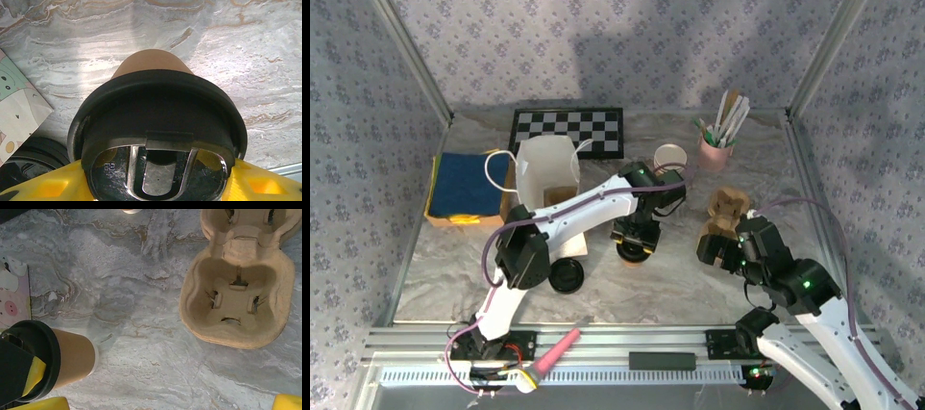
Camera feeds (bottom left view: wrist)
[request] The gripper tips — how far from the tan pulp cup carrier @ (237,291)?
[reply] ~18.7 centimetres.
